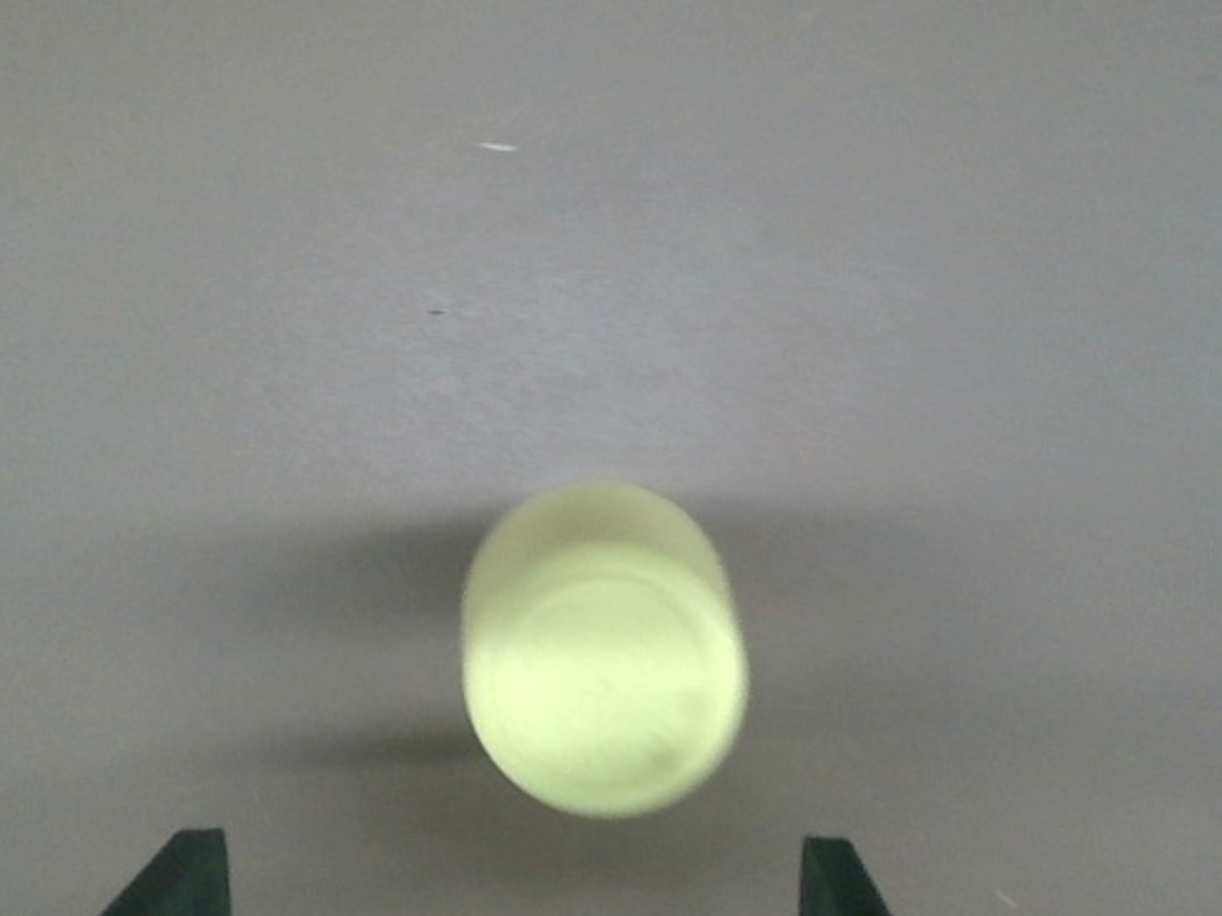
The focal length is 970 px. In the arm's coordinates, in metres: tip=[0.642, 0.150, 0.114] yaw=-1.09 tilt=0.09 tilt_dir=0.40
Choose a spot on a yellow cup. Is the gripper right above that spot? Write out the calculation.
Yellow cup: at (608, 676)
Spot straight below the gripper: (533, 792)
Error right in the picture ≈ 0.016 m
Error up in the picture ≈ 0.024 m
Picture right, in the arm's axes = (cos(yaw), sin(yaw)) = (cos(-1.09), sin(-1.09)) = (0.462, -0.887)
Picture up, in the arm's axes = (-sin(yaw), cos(yaw)) = (0.887, 0.462)
Move = error right × picture right + error up × picture up = 0.016 × (0.462, -0.887) + 0.024 × (0.887, 0.462) = (0.029, -0.003) m
New position = tip + move = (0.642, 0.150) + (0.029, -0.003) = (0.671, 0.147) m
Length of the move = √(0.029² + (-0.003)²) = 0.029 m
Lined up (within 0.02 m)? 0.029 ≥ 0.02, so no
